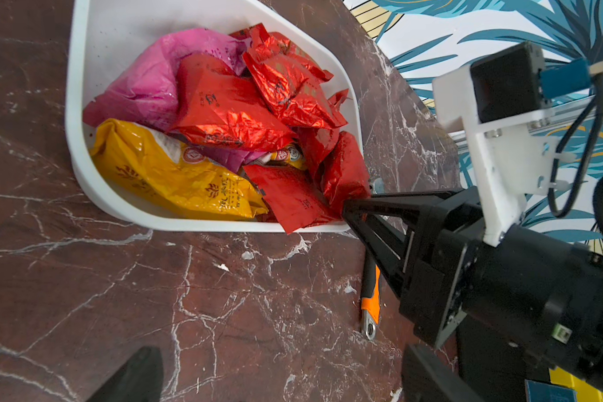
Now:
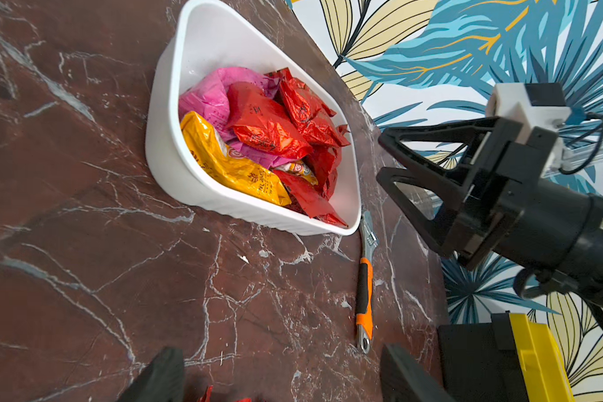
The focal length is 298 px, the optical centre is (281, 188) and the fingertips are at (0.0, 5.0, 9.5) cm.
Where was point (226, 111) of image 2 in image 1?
[171, 102]
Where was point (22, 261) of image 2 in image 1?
out of view
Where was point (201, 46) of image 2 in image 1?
[142, 3]
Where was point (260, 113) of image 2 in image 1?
[216, 103]
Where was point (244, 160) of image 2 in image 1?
[203, 165]
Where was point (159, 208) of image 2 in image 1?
[104, 231]
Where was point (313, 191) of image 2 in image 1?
[299, 187]
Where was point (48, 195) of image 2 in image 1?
out of view
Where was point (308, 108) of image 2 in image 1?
[287, 84]
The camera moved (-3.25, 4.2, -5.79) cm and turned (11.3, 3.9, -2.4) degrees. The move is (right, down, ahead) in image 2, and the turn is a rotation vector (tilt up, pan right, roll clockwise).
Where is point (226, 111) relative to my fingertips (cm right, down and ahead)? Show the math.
Same point in image 1: (171, 102)
Lens distortion: small
Without the rotation = (171, 102) rotated by (-11.3, -3.9, 2.4) degrees = (154, 157)
Parallax in x = 154 - 226 = -72 px
Pixels from centre = 154 - 281 = -127 px
Depth = (focal length · move right - pixels from centre · move ahead) / parallax = (298 · (-3.25) - (-127) · (-5.79)) / (-72) = (-968.5 - 735.33) / (-72) = -1703.83 / (-72) = 23.7 cm
Right of the camera ≈ -4.4 cm
Down from the camera ≈ -5.7 cm
Offset = (right, down, depth) - fingertips = (-4.4, -5.7, 23.7) - (0.0, 5.0, 9.5) = (-4.4, -10.7, 14.2) cm
Between the fingers? no
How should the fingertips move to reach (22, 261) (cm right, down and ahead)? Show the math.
Same point in image 1: out of view, so can't triangulate
Depth by eye ≈ 16.4 cm
Right of the camera ≈ -14.3 cm
Down from the camera ≈ 3.8 cm
Offset = (right, down, depth) - fingertips = (-14.3, 3.8, 16.4) - (0.0, 5.0, 9.5) = (-14.3, -1.2, 6.9) cm
Between the fingers? no
